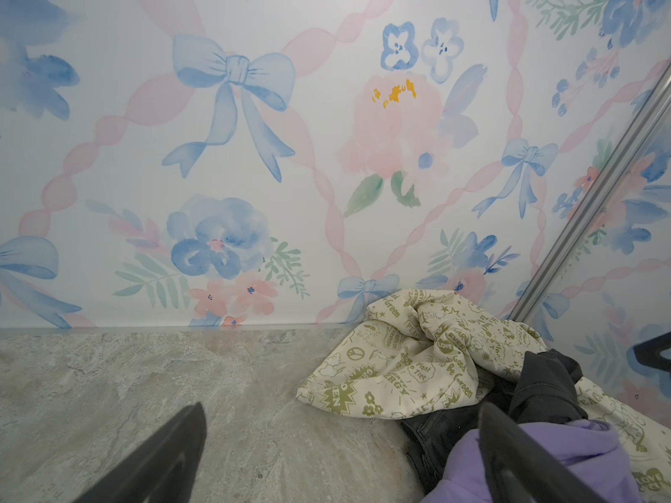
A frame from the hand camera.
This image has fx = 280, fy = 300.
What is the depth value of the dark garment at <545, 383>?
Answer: ~375 mm
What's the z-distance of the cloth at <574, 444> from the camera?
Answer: ~306 mm
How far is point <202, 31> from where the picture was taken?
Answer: ~334 mm
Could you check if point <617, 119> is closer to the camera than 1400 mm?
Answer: yes
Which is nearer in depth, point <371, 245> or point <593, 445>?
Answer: point <593, 445>
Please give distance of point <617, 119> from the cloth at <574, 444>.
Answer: ~633 mm
